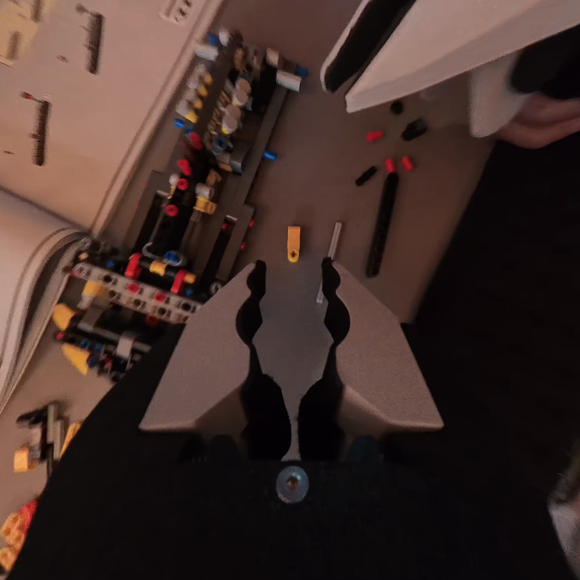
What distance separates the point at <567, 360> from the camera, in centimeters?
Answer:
around 14.5 centimeters
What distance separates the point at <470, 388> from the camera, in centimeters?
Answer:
around 15.0 centimeters
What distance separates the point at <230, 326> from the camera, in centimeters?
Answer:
around 9.3 centimeters
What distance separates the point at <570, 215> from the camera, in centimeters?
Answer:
around 15.6 centimeters
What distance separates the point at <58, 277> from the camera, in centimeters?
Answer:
around 17.4 centimeters
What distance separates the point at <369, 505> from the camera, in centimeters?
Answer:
around 4.6 centimeters
